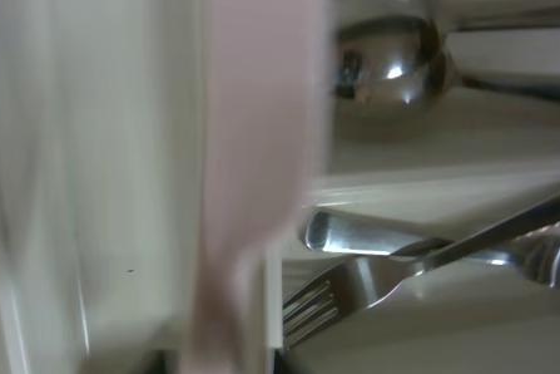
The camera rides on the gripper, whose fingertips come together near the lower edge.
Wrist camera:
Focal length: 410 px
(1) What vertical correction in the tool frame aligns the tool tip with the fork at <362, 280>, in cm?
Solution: The up/down move of the end effector in its own frame that lines it up with the fork at <362, 280> is 3.6 cm down.
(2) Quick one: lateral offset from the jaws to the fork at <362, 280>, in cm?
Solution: The TCP must translate sideways to align with the fork at <362, 280>, by 6.7 cm right.
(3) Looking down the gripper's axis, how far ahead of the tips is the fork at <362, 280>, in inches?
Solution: The forward offset of the fork at <362, 280> from the gripper's fingertips along the approach axis is 3.6 in.
